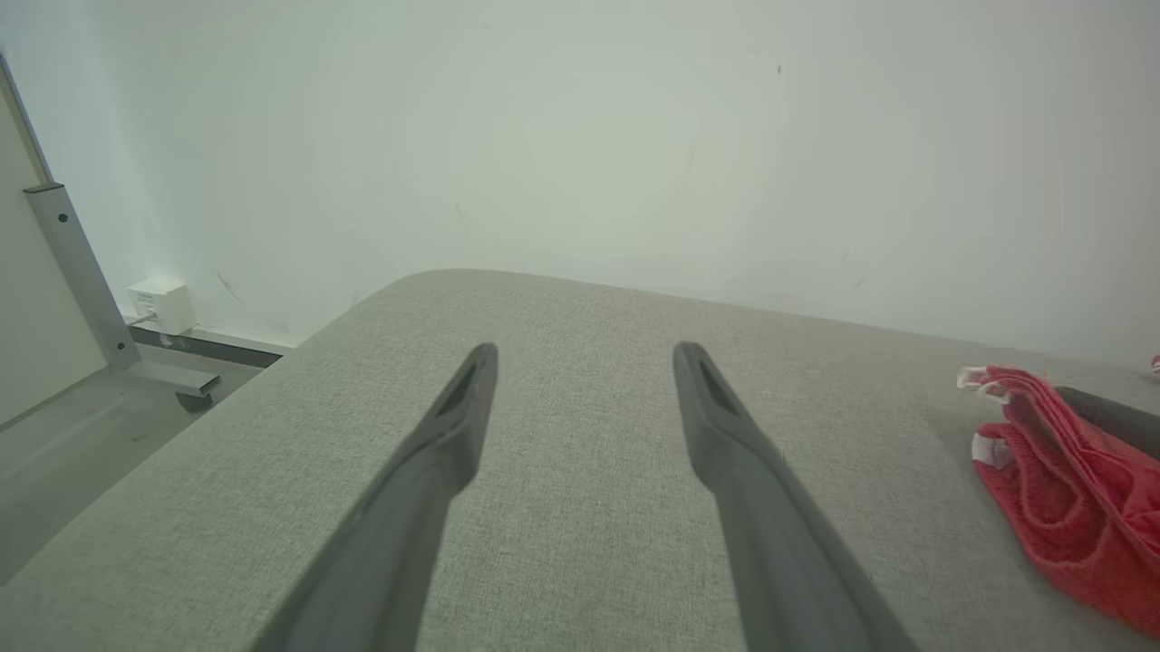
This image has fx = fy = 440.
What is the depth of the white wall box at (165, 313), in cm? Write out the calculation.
Physical size ≈ 12.1 cm
Edge pixels: (154, 277), (173, 335)
Apparent size = √((173 - 154)² + (335 - 277)²) = 61 px
Depth = focal length · physical size / apparent size = 440 · 12.1 / 61 = 87.3 cm
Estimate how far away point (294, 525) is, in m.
0.22
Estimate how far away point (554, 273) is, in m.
0.68
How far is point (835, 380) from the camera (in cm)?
34.8
